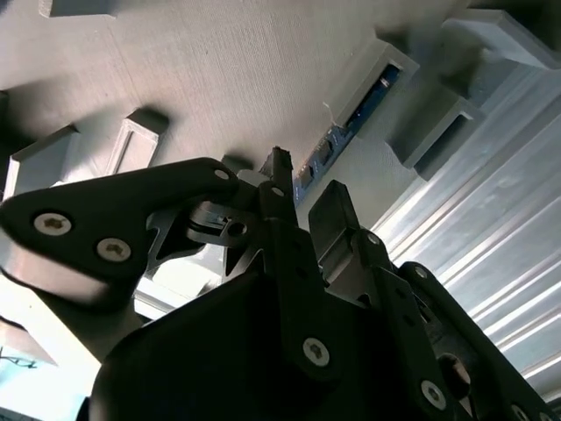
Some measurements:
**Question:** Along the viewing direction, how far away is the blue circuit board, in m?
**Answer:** 0.15 meters

